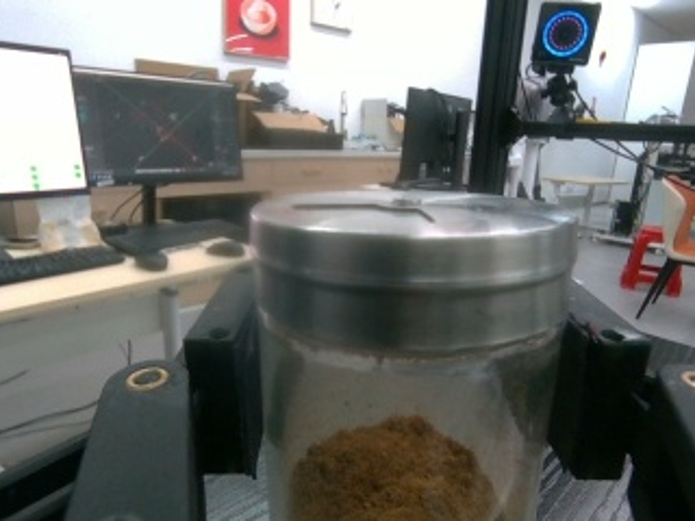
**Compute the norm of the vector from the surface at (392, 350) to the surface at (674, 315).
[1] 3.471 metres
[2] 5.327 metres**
1

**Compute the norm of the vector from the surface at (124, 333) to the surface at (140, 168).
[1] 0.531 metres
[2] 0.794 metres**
1

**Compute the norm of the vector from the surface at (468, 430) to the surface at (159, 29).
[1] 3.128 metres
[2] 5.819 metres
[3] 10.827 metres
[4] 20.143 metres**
1

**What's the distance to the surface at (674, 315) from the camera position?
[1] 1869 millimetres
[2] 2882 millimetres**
2

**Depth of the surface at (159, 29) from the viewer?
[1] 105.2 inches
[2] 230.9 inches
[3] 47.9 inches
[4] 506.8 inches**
1

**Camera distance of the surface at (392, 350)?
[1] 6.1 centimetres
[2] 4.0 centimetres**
1

